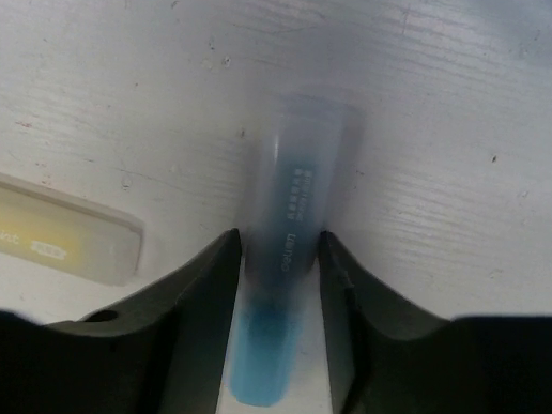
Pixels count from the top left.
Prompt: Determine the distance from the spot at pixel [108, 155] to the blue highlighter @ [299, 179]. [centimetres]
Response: 6.9

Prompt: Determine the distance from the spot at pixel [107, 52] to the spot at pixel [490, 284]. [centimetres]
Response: 15.3

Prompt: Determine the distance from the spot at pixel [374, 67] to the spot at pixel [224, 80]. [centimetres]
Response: 4.8

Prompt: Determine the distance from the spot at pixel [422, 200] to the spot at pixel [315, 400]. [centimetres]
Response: 9.7

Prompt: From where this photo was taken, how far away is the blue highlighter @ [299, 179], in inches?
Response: 5.2

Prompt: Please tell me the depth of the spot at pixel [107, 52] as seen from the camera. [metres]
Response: 0.135

